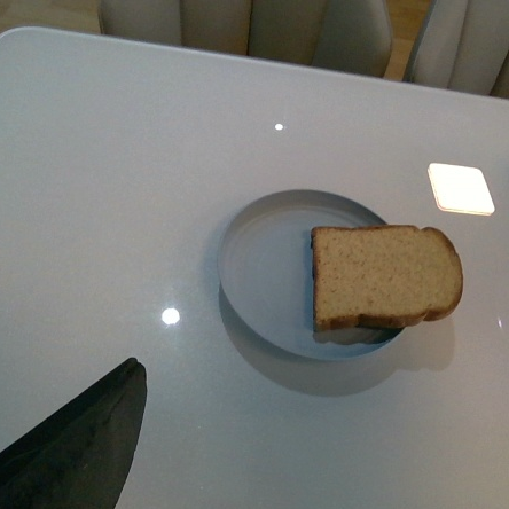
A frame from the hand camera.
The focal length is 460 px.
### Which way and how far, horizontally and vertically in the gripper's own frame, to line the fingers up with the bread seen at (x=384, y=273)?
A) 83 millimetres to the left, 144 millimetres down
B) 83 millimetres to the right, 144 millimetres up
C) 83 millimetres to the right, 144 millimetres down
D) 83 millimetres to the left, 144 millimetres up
C)

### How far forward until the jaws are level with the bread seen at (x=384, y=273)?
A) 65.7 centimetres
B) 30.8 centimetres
B)

